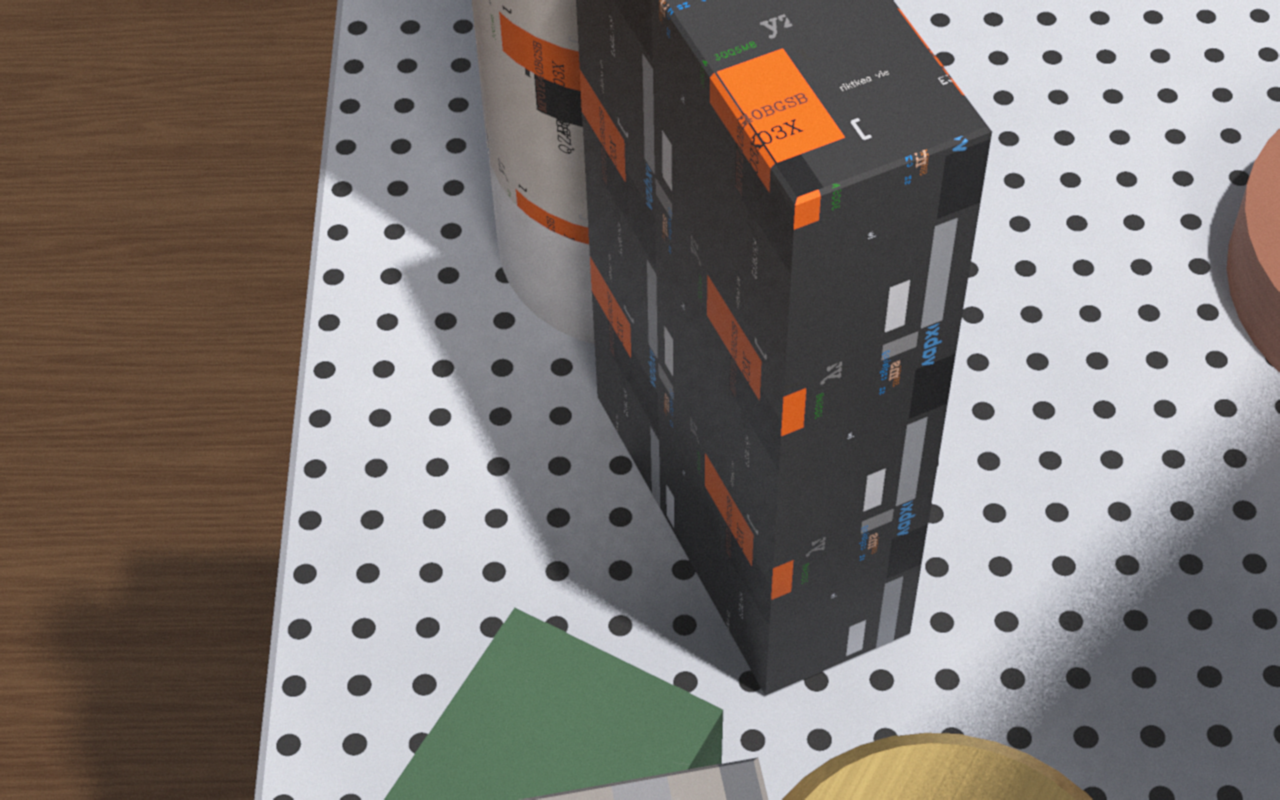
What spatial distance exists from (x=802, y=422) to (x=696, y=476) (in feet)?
0.246

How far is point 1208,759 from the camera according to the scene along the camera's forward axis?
508 millimetres

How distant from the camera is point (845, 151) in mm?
383

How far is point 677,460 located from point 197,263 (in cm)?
121.0

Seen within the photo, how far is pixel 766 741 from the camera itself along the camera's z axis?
1.680 ft

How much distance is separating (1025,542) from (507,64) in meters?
0.166

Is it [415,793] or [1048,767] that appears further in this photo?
[415,793]

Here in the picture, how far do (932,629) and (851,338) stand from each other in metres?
0.132

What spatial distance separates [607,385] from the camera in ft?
1.810

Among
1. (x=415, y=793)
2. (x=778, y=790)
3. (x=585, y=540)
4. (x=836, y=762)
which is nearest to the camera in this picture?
(x=836, y=762)

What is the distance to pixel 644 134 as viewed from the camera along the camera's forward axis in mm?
444

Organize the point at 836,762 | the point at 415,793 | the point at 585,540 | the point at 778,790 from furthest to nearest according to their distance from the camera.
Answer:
the point at 585,540
the point at 778,790
the point at 415,793
the point at 836,762

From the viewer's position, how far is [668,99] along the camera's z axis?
0.421 meters

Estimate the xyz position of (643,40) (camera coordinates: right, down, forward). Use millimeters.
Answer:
(1, -67, 423)

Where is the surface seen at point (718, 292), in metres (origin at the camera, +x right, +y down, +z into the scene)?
(0.015, -0.021, 0.437)

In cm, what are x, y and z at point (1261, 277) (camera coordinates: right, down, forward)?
(15.3, -3.0, 56.0)

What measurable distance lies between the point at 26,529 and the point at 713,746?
3.749 feet

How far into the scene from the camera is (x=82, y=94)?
5.812ft

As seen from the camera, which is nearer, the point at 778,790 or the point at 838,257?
the point at 838,257

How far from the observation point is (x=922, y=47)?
39.7cm

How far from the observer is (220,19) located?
5.959 feet

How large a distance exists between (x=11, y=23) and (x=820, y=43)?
1.536m

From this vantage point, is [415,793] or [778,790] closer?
[415,793]
